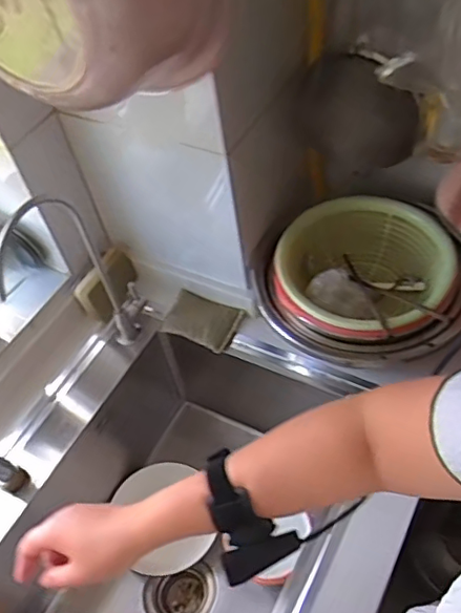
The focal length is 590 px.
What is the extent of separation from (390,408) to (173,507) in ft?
0.638

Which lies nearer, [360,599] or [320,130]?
[360,599]

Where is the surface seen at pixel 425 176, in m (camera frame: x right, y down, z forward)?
(0.298, -0.196, 0.893)

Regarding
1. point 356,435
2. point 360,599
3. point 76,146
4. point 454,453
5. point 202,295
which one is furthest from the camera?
point 202,295

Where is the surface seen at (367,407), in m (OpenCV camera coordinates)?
(0.104, 0.078, 0.439)

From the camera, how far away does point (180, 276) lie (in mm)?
962

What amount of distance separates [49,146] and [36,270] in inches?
7.76

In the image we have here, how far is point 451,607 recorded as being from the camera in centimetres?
30.6

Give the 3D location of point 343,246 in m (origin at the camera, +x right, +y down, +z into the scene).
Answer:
(0.180, -0.094, 0.926)

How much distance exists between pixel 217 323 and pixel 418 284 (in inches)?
12.23

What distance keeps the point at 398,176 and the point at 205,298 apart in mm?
356

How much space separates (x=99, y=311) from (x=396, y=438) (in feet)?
1.996

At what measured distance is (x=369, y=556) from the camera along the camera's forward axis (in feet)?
2.346

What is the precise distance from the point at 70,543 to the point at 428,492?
302 millimetres

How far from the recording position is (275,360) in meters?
0.878

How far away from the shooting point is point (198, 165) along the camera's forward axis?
0.987 meters

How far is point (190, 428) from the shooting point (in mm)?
1042

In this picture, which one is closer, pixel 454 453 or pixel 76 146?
pixel 454 453

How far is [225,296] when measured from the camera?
0.928m

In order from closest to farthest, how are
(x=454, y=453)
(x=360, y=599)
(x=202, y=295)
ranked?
(x=454, y=453) → (x=360, y=599) → (x=202, y=295)

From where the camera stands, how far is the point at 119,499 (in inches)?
36.54

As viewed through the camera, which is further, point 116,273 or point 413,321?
point 116,273

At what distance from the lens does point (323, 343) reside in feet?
2.506
